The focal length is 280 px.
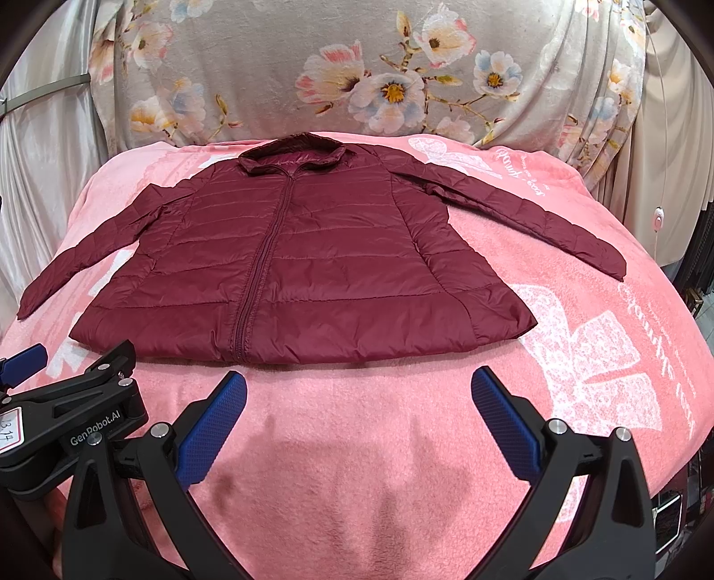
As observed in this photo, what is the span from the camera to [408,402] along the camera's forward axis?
19.6 centimetres

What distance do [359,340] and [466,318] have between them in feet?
0.303

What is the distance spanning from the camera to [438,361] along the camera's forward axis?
0.729ft

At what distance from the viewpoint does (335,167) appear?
51.9 cm

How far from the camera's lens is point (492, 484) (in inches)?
5.53

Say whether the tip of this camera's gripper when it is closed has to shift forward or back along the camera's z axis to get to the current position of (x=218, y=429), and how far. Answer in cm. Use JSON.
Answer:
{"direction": "back", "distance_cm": 4.9}

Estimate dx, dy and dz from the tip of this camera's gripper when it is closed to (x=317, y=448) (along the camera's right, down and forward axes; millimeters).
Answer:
(-29, 75, 39)

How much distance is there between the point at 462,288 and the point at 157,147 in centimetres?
89.3

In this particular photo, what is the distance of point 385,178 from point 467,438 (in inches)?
17.29

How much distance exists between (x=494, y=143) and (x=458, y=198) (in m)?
0.486

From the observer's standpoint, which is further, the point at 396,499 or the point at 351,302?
the point at 351,302

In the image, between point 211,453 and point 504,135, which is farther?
point 504,135

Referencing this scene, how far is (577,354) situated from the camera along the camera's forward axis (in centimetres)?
21.5

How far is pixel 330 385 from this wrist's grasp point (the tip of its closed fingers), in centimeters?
8.9

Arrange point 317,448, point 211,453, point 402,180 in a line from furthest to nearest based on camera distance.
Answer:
point 402,180 > point 317,448 > point 211,453

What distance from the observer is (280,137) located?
27.48 inches

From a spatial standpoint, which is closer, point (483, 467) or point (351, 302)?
point (483, 467)

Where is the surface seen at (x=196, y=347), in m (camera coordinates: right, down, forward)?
(-0.133, 0.049, 0.198)

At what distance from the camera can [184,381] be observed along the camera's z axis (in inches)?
7.87

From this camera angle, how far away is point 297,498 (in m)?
0.140

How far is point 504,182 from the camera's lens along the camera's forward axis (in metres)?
0.540

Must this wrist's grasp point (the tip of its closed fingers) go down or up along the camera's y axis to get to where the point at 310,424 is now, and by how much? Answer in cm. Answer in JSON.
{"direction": "down", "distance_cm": 6.2}

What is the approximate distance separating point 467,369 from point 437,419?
0.055m

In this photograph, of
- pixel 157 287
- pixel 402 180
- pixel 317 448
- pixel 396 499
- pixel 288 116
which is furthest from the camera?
pixel 288 116

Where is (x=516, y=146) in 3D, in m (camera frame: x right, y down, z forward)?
(0.508, -0.453, 0.679)

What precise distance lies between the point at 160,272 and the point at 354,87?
0.642 m

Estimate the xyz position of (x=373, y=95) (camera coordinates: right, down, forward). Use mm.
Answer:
(46, -525, 612)
